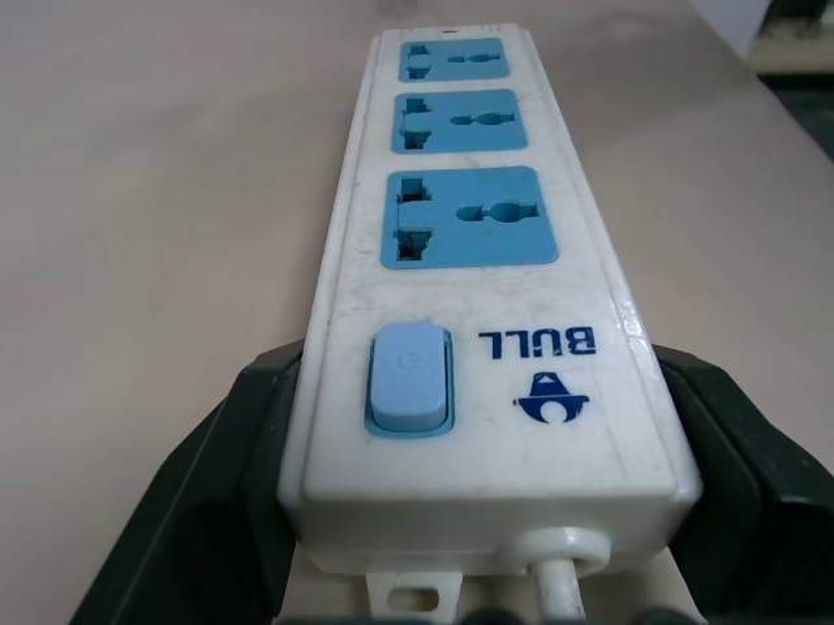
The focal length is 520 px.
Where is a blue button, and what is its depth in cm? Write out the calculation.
Location: (409, 378)
Endpoints: (372, 377), (446, 377)
Span in the image = 446 - 372 = 74 px
Physical span ~ 1.0 cm
Distance = focal length * physical span / span in the image = 520 * 1.0 / 74 = 7.0 cm
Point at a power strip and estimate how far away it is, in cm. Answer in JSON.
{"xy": [485, 429], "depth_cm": 7.0}
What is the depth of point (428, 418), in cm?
6.9
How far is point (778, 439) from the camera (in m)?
0.063
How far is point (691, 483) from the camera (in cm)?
6.4
